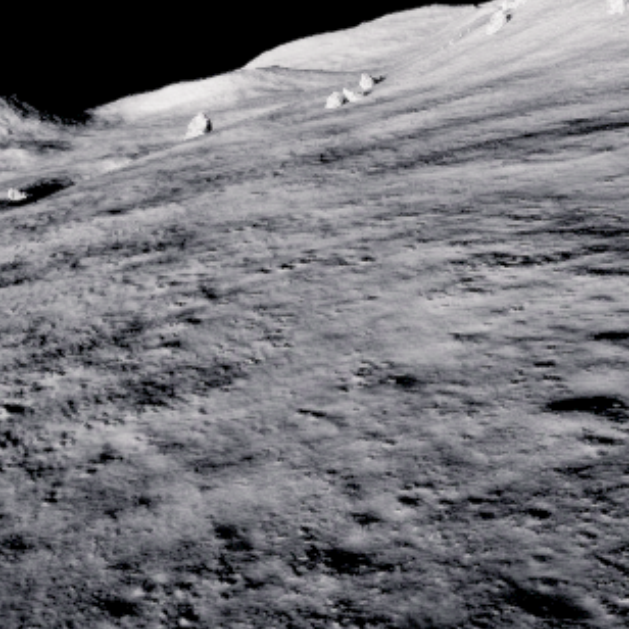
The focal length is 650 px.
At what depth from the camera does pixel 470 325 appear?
17246 mm

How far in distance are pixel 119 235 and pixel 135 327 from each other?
24132 mm

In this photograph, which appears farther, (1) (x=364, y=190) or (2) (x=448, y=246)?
(1) (x=364, y=190)

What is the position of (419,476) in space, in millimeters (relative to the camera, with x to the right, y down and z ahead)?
(1926, 2945, 11513)

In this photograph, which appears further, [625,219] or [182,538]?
[625,219]

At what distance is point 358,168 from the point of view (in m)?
49.2

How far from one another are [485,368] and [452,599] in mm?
7089

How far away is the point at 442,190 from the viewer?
3416 centimetres

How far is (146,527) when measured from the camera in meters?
12.9

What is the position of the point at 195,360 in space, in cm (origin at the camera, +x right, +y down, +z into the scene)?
(-352, 146, 2093)

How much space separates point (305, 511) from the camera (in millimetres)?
11690

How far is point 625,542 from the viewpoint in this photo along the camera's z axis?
8177mm

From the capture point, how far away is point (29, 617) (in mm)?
11432

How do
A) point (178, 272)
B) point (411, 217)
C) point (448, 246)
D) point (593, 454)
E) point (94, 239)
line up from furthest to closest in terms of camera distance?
point (94, 239) → point (178, 272) → point (411, 217) → point (448, 246) → point (593, 454)

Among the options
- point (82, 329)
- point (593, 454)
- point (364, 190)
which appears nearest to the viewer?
point (593, 454)

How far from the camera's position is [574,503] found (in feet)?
30.7

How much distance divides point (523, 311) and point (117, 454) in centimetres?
1086

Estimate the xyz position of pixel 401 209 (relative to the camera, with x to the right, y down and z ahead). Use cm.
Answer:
(448, -521, 3273)

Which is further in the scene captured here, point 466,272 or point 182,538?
point 466,272

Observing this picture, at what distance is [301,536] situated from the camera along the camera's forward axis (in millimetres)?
11058

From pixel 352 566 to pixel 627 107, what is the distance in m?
43.7

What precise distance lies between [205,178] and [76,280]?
33.8 m

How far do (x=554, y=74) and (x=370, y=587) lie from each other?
7299 centimetres
